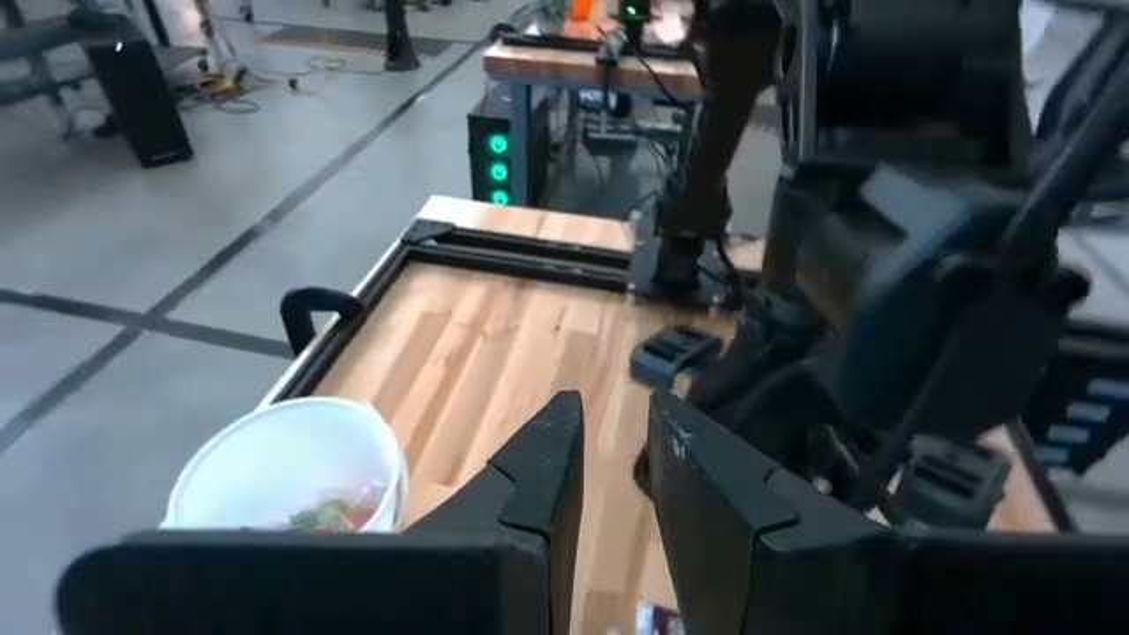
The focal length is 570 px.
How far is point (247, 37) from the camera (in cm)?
468.8
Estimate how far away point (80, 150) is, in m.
3.020
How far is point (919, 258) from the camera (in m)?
0.152
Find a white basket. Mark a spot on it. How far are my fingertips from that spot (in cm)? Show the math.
Where the fingertips would meet: at (621, 421), depth ≈ 11.0 cm
White basket: at (283, 477), depth ≈ 44.6 cm
Forward = object depth - fingertip depth = 44.6 - 11.0 = 33.6 cm
Right of the fingertips ≈ -23.4 cm
Down from the fingertips ≈ 10.3 cm
Distance = sqrt(forward^2 + right^2 + down^2) = sqrt(33.6^2 + (-23.4)^2 + 10.3^2) = 42.2 cm
